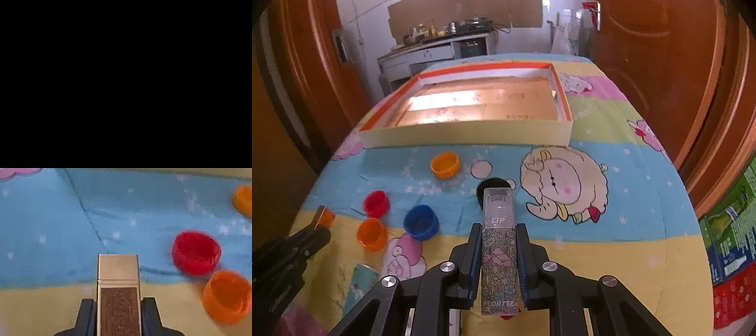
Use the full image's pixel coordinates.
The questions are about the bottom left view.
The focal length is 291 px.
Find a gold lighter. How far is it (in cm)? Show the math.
Position in the image: (118, 318)
Endpoints: (96, 321), (141, 321)
Apparent size = 141 - 96 = 45 px
Physical size: about 1.7 cm
Depth = focal length * physical size / apparent size = 291 * 1.7 / 45 = 11.0 cm
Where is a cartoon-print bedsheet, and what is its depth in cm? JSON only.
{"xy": [9, 233], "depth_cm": 18.0}
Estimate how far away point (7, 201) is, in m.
0.20
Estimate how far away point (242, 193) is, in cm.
22.5
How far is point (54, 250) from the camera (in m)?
0.17
